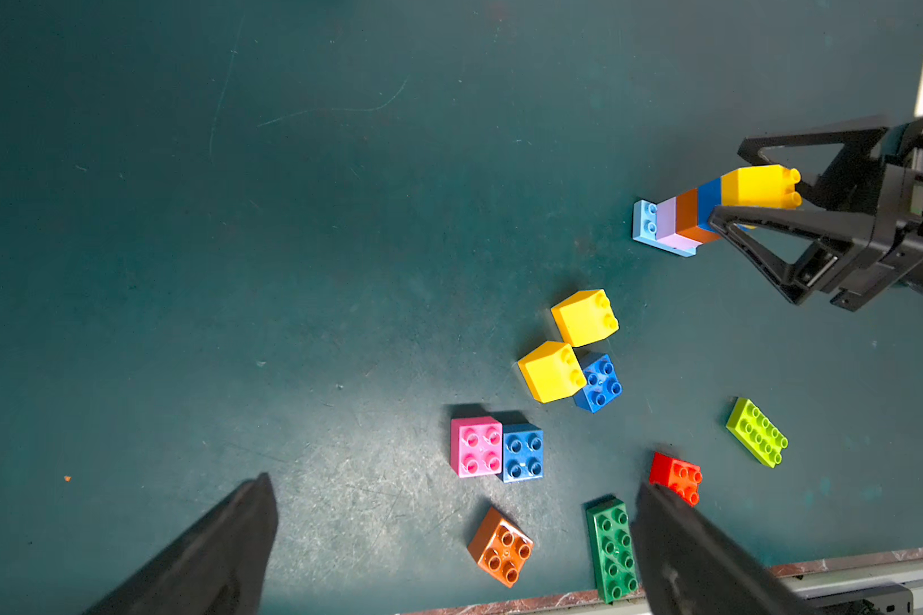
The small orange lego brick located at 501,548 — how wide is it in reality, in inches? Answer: That'd be about 1.5 inches.
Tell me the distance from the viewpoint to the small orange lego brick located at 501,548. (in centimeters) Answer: 25.5 centimeters or so.
